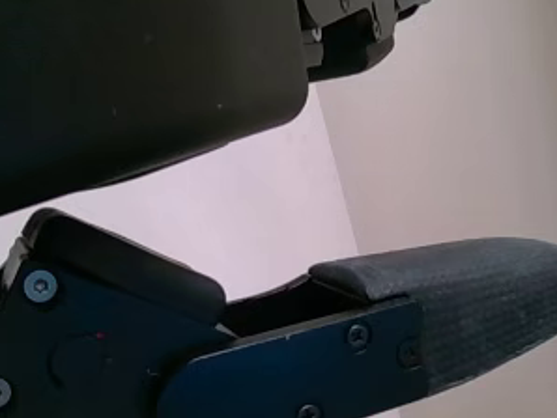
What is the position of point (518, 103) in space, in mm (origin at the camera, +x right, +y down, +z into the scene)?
(184, -80, 580)

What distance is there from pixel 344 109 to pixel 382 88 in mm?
34

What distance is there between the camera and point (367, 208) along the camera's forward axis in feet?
2.059

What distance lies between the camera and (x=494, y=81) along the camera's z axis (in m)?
0.583

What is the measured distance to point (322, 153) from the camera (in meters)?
0.624

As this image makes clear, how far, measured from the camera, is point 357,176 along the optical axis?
625 mm

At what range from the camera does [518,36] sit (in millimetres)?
571

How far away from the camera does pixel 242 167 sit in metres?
0.463

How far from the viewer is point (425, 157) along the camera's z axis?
60.8 cm

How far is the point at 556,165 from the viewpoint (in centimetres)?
58.1

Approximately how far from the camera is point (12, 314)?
0.075 m

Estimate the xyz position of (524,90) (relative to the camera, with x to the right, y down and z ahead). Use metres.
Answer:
(0.187, -0.089, 0.577)

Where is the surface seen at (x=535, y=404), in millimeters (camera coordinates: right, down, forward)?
(216, 165, 614)
